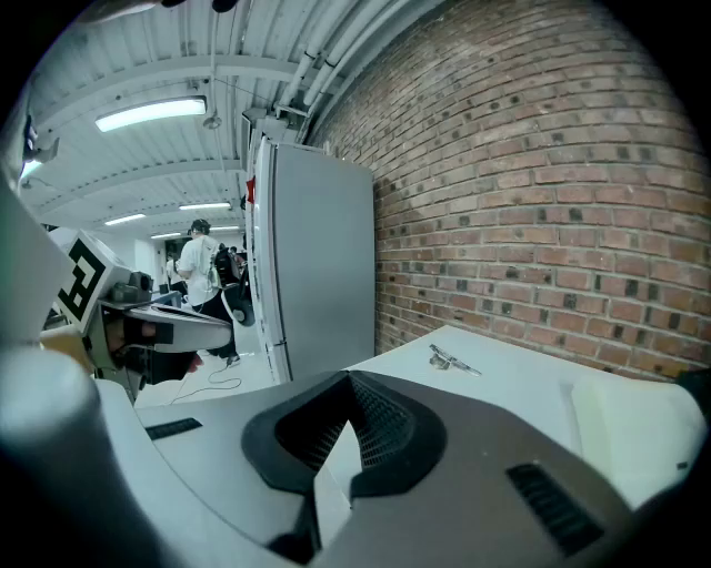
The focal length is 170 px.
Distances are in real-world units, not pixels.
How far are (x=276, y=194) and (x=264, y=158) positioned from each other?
143mm

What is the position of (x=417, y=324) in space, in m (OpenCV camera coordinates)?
(0.240, 0.152, 0.659)

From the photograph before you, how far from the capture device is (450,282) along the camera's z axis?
521 mm

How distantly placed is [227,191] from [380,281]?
3555 mm

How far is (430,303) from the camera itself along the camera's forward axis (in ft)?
1.961

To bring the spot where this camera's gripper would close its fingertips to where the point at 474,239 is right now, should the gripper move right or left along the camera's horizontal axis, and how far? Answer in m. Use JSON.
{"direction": "right", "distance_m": 0.357}

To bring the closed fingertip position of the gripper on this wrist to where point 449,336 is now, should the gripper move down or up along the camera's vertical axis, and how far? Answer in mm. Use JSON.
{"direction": "down", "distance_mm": 103}

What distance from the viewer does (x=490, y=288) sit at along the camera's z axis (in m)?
0.418

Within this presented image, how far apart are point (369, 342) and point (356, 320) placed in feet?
0.571

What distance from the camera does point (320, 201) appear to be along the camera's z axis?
1.952ft

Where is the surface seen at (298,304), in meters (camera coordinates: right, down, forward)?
(-0.235, 0.064, 0.618)

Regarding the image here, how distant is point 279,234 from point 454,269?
610 millimetres

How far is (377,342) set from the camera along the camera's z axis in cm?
87.9

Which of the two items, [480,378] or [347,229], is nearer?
[480,378]

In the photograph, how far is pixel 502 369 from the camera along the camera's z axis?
0.306m

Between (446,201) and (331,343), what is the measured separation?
73.1 cm

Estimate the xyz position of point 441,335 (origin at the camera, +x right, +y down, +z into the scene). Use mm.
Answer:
(266, 154, 494)

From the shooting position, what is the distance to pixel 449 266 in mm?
516

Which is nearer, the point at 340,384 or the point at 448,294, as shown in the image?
the point at 340,384

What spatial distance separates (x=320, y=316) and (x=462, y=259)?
0.574m

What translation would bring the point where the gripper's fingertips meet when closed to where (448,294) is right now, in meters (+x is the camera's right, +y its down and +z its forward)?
(0.314, -0.030, 0.426)

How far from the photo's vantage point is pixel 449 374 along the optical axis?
0.328m

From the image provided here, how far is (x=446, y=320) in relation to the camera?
550 mm

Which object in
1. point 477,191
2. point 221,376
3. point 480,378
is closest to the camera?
point 480,378

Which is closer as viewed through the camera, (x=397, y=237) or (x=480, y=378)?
(x=480, y=378)

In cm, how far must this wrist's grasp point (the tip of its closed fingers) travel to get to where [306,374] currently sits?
70.5

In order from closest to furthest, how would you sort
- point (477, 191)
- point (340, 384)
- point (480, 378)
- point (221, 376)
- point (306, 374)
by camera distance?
point (340, 384)
point (480, 378)
point (477, 191)
point (306, 374)
point (221, 376)
